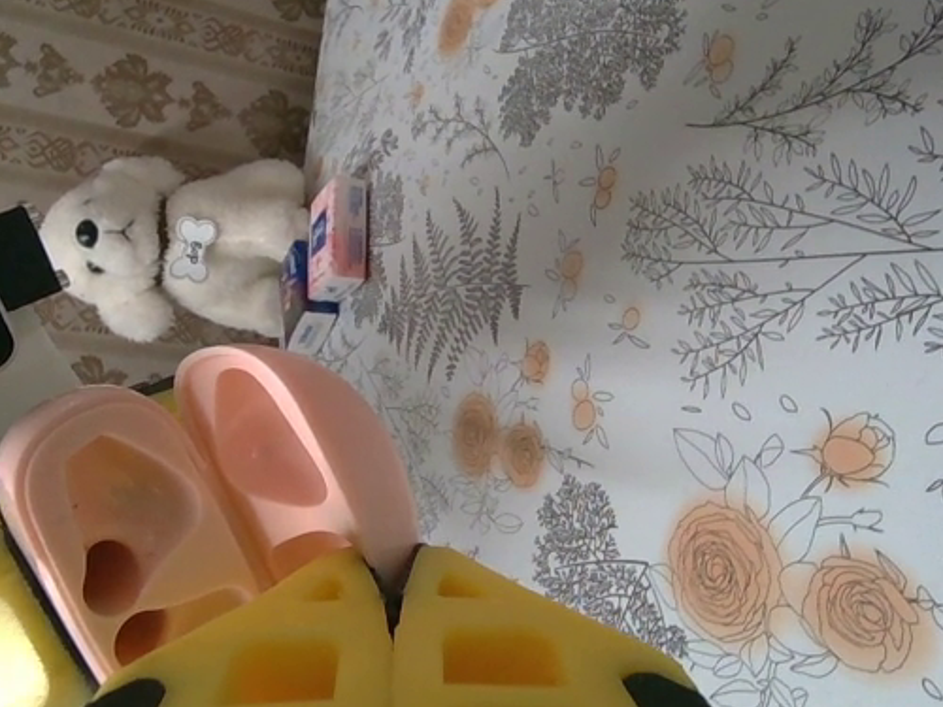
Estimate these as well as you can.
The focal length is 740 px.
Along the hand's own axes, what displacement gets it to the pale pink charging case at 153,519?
Left by 1.2 inches; up by 0.3 inches; forward by 0.2 inches

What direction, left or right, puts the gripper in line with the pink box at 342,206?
Left

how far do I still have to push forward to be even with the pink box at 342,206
16.4 inches

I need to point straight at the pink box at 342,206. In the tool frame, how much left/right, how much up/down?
Left by 1.0 inches; down by 3.0 inches

